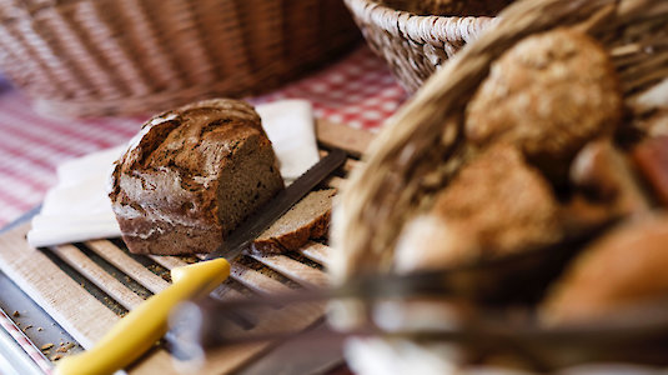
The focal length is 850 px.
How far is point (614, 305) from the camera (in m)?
0.457
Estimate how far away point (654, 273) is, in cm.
45.6
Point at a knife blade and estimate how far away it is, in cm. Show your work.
Position in the image: (277, 206)
Opposite edges: (205, 259), (345, 151)
Span in pixels = √((345 - 205)² + (259 - 151)²) = 177 px
Physical span ≈ 15.8 cm
Distance = focal length × physical span / span in pixels = 850 × 15.8 / 177 = 75.9 cm
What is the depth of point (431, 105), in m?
0.529
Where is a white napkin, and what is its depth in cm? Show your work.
Position in the image: (93, 178)
Opposite edges: (33, 220), (312, 125)
Span in pixels = √((312 - 33)² + (220 - 125)²) = 295 px
Physical span ≈ 29.7 cm
Distance = focal length × physical span / span in pixels = 850 × 29.7 / 295 = 85.6 cm
